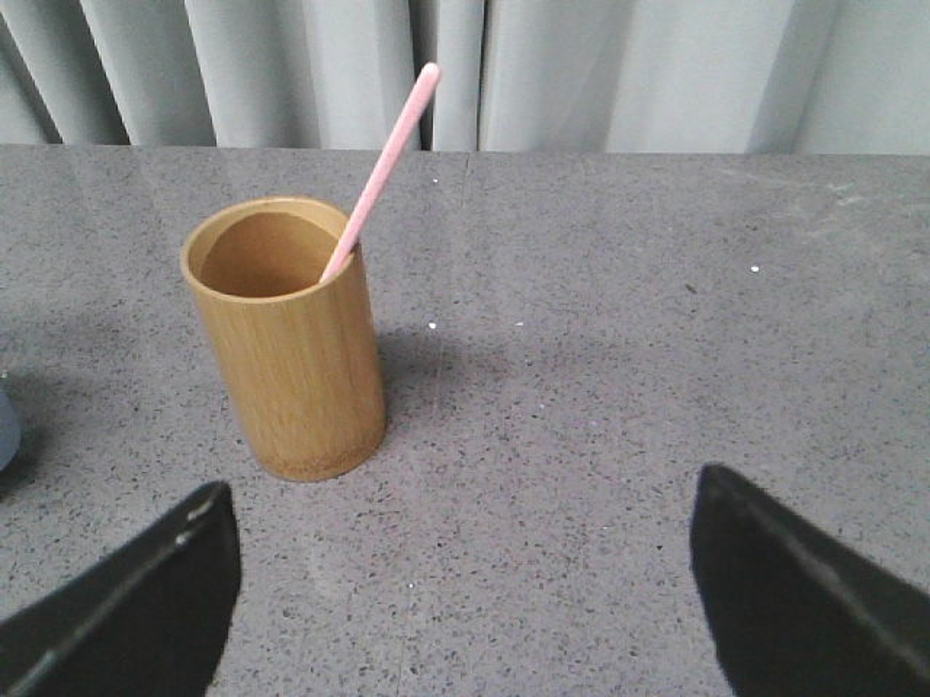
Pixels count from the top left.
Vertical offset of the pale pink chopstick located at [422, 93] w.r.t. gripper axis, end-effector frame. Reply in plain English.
Should be 0.060 m up.

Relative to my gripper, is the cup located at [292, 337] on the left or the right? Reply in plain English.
For the cup located at [292, 337], it's left.

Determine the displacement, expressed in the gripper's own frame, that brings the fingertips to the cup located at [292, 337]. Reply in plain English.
Move the gripper 0.076 m left, 0.040 m down and 0.189 m forward.

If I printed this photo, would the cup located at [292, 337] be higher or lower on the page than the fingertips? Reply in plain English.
In the photo, the cup located at [292, 337] appears higher than the fingertips.

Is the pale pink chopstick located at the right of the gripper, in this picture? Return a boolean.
False

